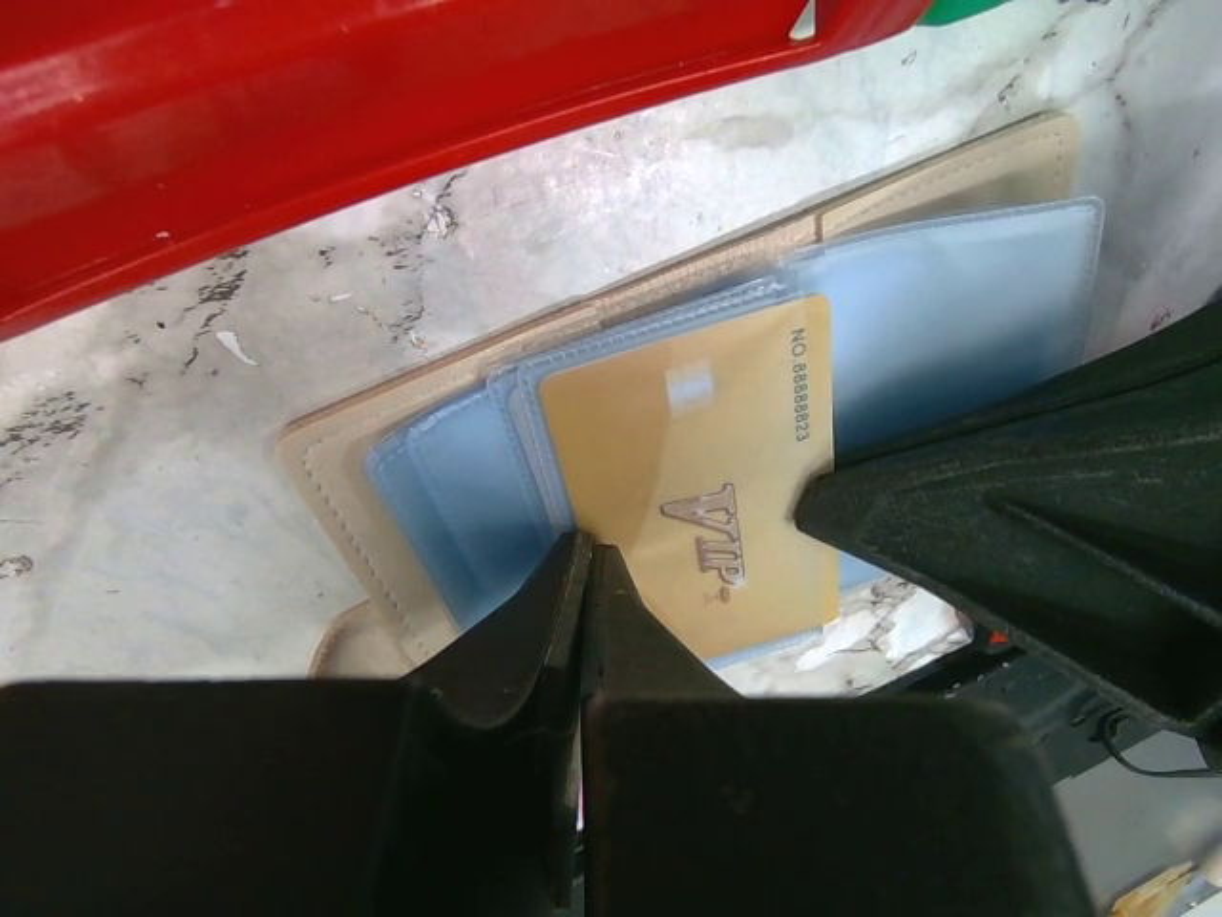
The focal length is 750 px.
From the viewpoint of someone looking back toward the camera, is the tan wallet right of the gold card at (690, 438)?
no

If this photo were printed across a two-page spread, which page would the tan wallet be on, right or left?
right

